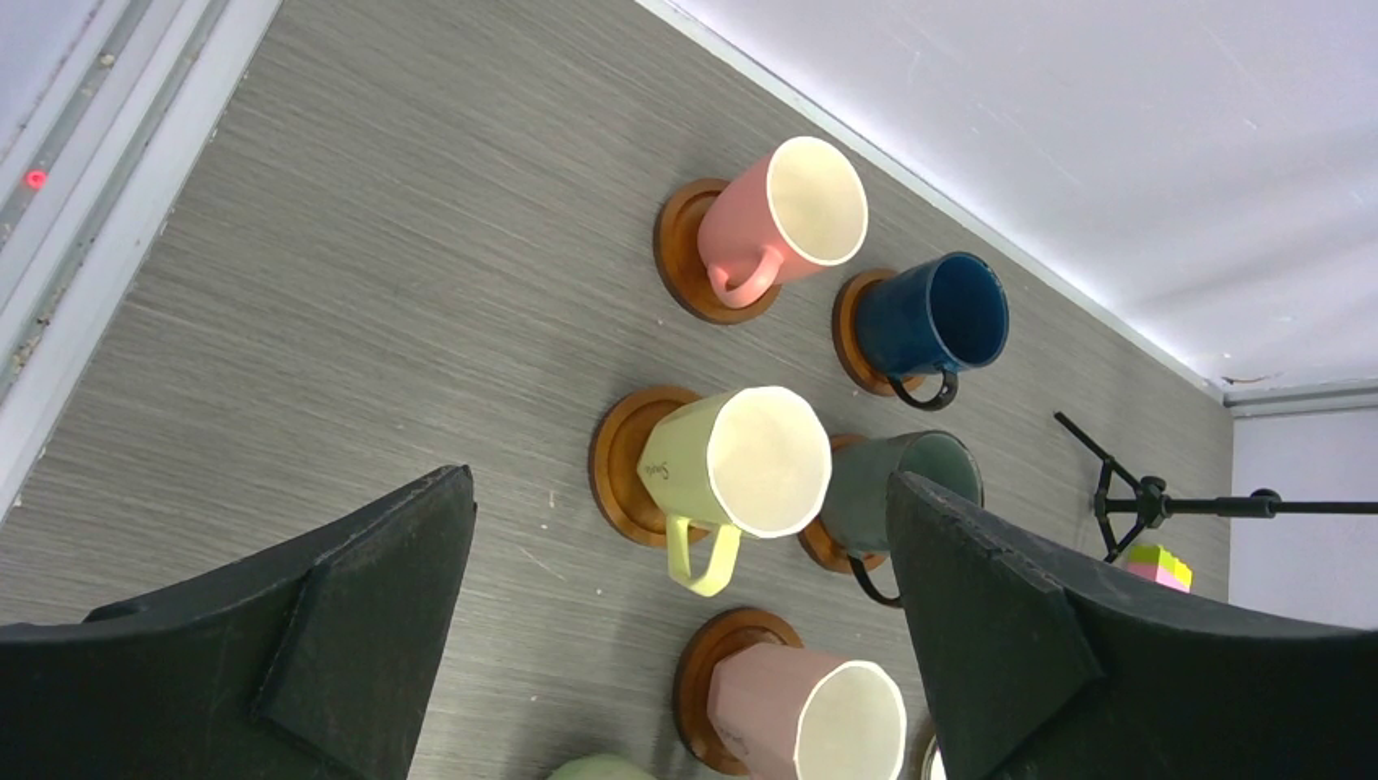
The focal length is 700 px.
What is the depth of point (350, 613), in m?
0.095
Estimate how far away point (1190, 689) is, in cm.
5.9
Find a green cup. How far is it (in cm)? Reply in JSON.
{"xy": [930, 454], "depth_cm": 49.3}
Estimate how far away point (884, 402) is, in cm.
59.8
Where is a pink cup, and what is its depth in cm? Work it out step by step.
Pixel: (834, 719)
Edges: (709, 711), (904, 711)
Apparent span = 904 - 709 = 195 px
Physical span ≈ 11.9 cm
Distance from the camera = focal length * physical span / apparent span = 700 * 11.9 / 195 = 42.7 cm
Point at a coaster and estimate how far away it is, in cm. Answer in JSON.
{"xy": [681, 268], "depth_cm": 50.2}
